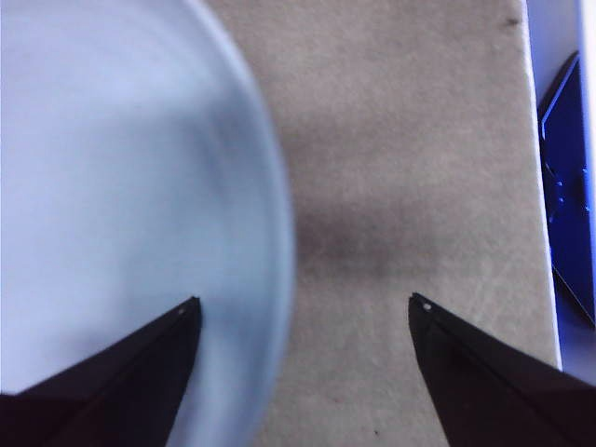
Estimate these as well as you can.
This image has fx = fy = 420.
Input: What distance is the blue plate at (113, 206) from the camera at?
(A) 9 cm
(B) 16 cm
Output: B
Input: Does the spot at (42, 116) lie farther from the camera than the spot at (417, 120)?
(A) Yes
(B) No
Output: B
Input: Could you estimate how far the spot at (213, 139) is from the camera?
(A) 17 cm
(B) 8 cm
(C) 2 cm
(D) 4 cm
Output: A
